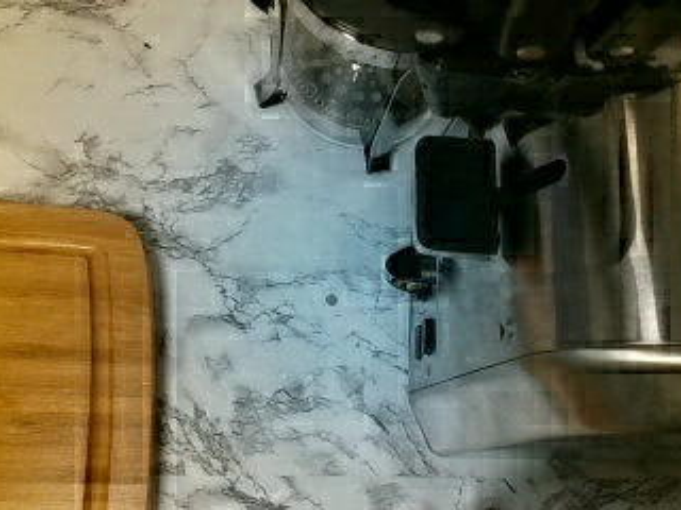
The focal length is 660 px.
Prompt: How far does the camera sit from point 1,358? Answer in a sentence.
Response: Point 1,358 lies at roughly 29.8 centimetres from the camera.

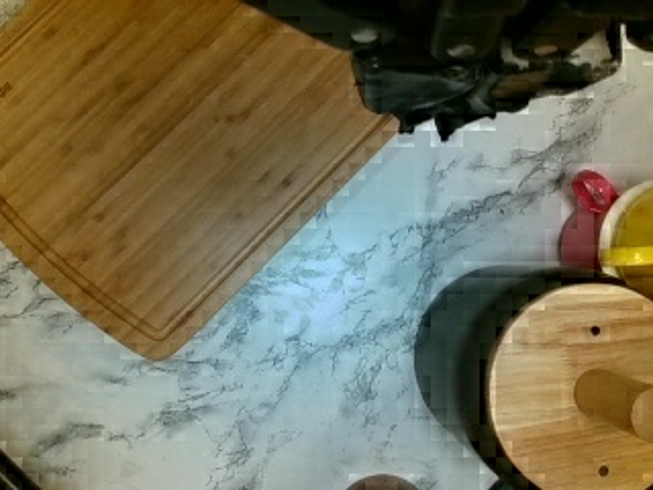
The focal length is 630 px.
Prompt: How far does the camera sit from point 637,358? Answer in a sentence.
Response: Point 637,358 lies at roughly 41.8 centimetres from the camera.

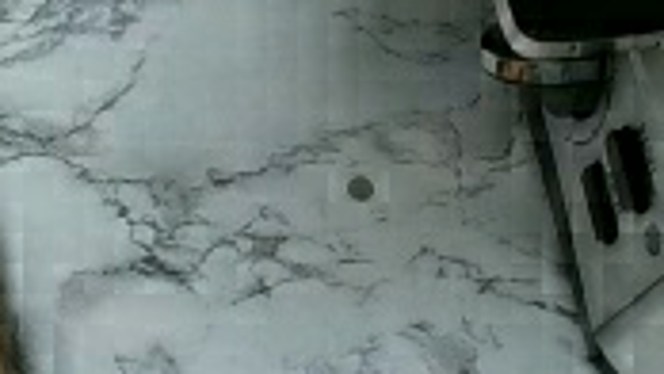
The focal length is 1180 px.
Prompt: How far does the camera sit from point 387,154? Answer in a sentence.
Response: Point 387,154 lies at roughly 28.0 centimetres from the camera.

